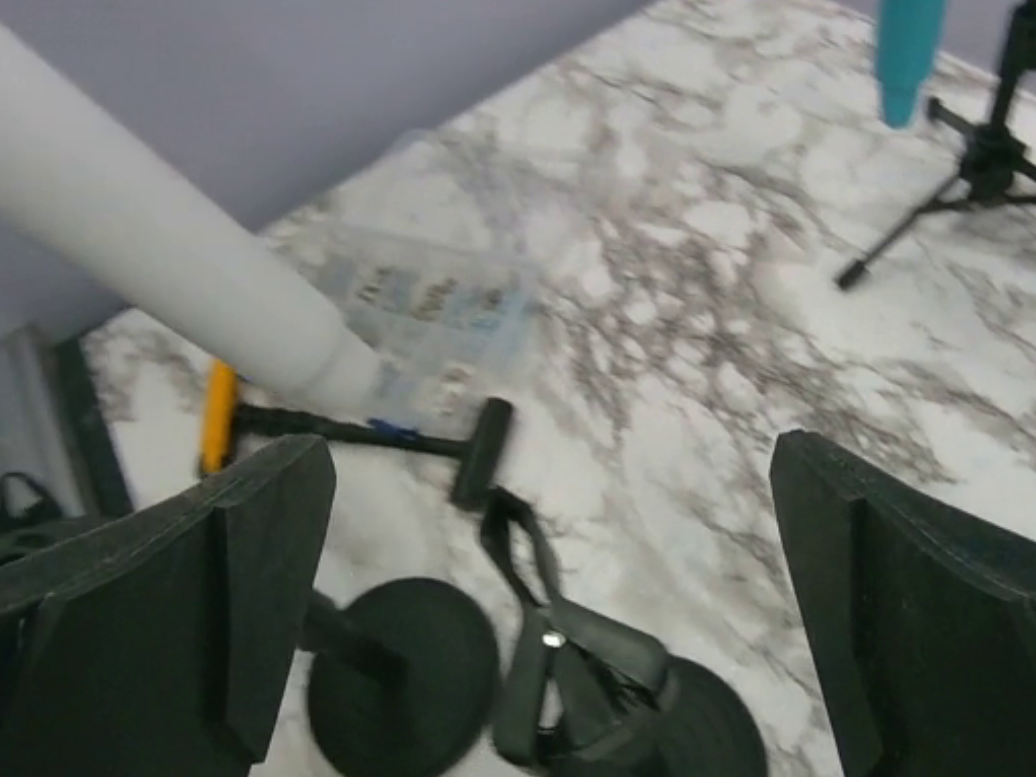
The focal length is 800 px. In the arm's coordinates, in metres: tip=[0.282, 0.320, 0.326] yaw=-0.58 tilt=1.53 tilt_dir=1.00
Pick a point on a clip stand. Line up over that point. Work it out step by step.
Clip stand: pixel (639, 696)
Where the gripper would land: (615, 616)
Gap right in the image ~ 0.005 m
Gap up in the image ~ -0.018 m
Image right, in the arm's axes = (cos(yaw), sin(yaw)) = (cos(-0.58), sin(-0.58)) = (0.836, -0.548)
Image up, in the arm's axes = (-sin(yaw), cos(yaw)) = (0.548, 0.836)
Move = gap right * image right + gap up * image up = 0.005 * (0.836, -0.548) + (-0.018) * (0.548, 0.836) = (-0.006, -0.018) m
New position = tip + move = (0.282, 0.320) + (-0.006, -0.018) = (0.276, 0.302) m
Distance to move = sqrt((-0.006)**2 + (-0.018)**2) = 0.019 m
Lined up already (within 0.02 m)? 0.019 < 0.02, so yes
